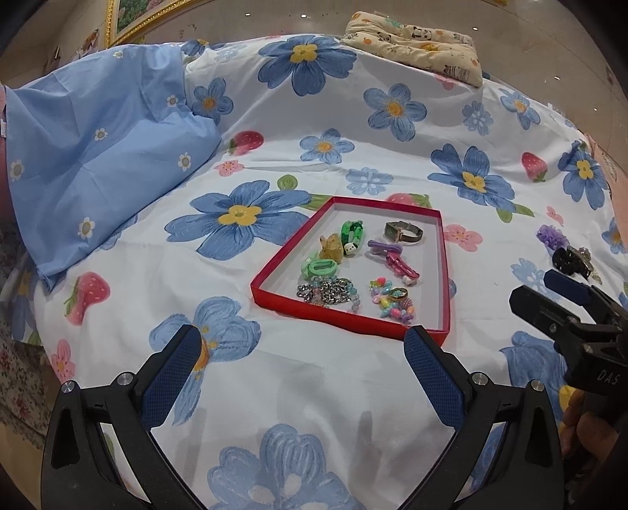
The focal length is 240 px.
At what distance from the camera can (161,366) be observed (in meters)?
0.07

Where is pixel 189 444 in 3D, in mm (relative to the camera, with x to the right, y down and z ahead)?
(-77, 126, 114)

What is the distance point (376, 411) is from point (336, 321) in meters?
0.10

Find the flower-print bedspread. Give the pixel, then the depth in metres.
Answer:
(353,130), 0.577 metres

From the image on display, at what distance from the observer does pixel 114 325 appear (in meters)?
0.22

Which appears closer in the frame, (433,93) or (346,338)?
(346,338)

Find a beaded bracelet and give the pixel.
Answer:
[328,291]

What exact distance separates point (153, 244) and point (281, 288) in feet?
0.77

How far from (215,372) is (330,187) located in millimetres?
454

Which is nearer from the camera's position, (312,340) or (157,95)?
(312,340)

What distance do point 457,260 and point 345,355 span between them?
0.807 ft

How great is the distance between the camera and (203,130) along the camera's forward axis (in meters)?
0.60

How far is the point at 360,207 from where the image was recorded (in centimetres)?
44.7

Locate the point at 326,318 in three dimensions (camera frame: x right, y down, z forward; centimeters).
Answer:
(2.2, 5.7, 22.4)

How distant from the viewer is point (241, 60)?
0.53 meters

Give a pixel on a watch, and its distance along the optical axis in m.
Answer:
(404,232), 0.377 m

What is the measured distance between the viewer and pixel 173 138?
1.704 feet

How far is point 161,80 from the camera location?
1.753 ft

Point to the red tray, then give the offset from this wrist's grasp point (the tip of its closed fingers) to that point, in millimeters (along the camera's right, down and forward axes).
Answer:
(442, 271), offset (174, -18, 134)

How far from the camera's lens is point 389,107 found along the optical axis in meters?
0.52

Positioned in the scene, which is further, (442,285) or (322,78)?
(322,78)
